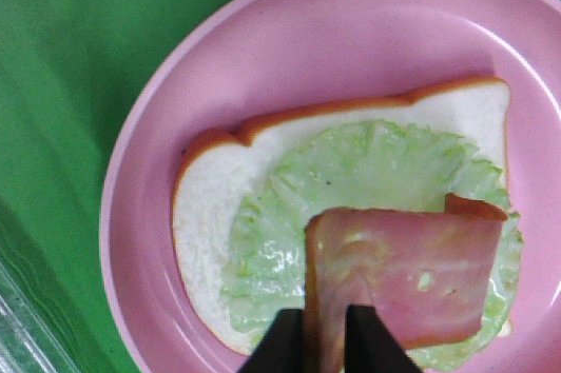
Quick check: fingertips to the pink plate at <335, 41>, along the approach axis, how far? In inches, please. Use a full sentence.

The pink plate at <335, 41> lies ahead of the gripper tips, along the gripper axis, by 3.9 inches.

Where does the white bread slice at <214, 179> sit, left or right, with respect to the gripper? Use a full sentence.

From the hand's current position, the white bread slice at <214, 179> is to the left.

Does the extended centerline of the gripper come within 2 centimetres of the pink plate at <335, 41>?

no

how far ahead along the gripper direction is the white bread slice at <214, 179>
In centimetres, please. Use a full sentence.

Along the gripper's pointing direction, the white bread slice at <214, 179> lies ahead of the fingertips by 7.8 centimetres.

